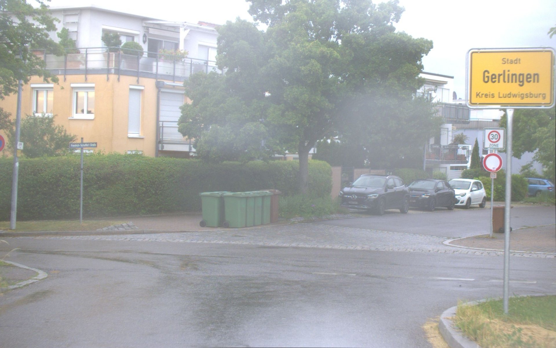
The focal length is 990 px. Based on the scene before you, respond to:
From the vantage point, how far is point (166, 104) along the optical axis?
43.0m

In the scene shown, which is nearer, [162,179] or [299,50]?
[299,50]

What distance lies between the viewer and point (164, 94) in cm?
4285

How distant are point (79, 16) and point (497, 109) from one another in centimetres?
3578

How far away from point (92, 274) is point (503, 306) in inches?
328

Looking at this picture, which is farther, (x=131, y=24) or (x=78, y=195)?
(x=131, y=24)

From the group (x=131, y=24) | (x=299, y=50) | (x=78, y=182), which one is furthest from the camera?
(x=131, y=24)

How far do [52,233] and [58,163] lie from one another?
7545mm

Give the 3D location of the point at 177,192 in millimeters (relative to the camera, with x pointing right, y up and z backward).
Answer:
(-3462, -756, -35003)

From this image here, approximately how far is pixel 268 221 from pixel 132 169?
5.90 metres

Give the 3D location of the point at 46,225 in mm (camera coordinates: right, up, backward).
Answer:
(-6984, -1664, -30200)

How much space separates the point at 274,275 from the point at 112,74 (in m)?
25.2

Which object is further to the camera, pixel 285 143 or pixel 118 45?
pixel 118 45

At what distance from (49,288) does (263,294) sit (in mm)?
3010

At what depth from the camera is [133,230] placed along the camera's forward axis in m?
28.1

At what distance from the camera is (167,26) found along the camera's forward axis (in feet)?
151

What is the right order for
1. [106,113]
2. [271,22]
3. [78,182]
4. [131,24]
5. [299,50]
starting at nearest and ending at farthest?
1. [299,50]
2. [78,182]
3. [271,22]
4. [106,113]
5. [131,24]

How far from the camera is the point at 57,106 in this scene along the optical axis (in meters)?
43.0

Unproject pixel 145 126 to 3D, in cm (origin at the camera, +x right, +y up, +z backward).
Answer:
(-557, 187, -4218)

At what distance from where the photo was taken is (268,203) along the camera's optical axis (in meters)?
31.3

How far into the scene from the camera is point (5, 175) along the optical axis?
3529cm

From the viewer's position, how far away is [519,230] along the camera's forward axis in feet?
112

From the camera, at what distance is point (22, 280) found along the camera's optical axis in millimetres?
15257
